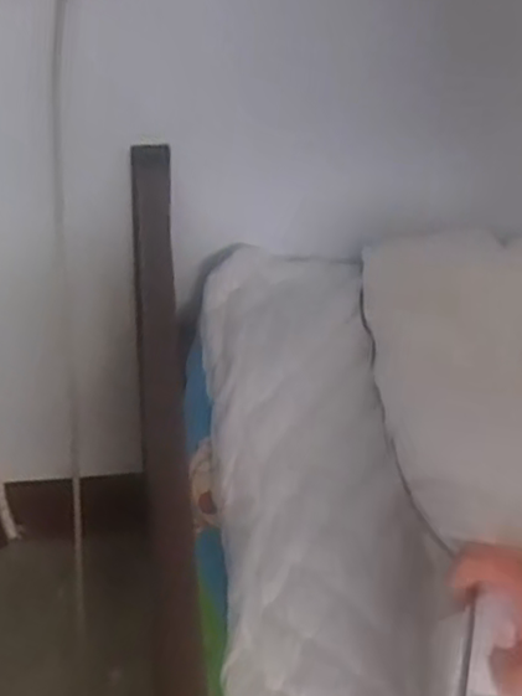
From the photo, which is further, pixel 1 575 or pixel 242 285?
pixel 1 575

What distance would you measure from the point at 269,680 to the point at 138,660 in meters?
0.686

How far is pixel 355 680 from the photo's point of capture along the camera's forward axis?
650 millimetres

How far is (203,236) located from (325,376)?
13.54 inches

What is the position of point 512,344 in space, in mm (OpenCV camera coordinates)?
(270, -3, 907)

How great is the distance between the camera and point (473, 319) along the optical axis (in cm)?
92.1

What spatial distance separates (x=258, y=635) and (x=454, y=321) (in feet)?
1.358

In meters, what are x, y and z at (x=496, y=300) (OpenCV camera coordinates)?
(0.266, -0.052, 0.956)

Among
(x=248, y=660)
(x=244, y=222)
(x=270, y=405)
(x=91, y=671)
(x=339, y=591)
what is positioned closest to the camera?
(x=248, y=660)

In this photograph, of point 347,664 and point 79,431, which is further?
point 79,431

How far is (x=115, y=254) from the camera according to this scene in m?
1.065

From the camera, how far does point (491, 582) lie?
0.457m

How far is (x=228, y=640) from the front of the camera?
2.141ft

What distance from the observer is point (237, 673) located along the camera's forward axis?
63.7cm

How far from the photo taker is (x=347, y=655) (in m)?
0.664

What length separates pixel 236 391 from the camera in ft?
2.696

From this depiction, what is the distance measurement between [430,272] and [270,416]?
272mm

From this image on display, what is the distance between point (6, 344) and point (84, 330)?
11.2cm

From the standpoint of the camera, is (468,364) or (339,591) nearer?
(339,591)

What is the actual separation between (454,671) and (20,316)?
0.771 metres

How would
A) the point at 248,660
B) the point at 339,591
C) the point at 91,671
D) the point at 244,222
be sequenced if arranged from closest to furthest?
the point at 248,660, the point at 339,591, the point at 244,222, the point at 91,671

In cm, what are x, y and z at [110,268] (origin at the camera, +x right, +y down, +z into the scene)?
(-19.4, -10.2, 107.7)

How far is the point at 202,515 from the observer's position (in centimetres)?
80.3
